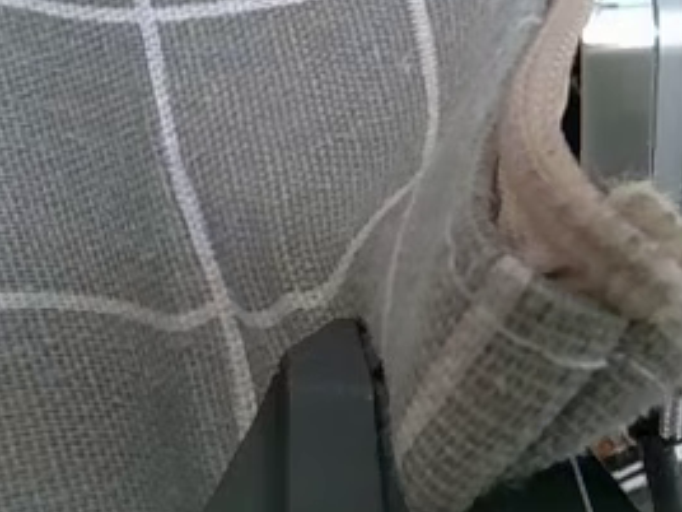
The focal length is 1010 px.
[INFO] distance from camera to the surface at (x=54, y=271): 10 cm.
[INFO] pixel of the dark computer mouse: Can't see any dark computer mouse.
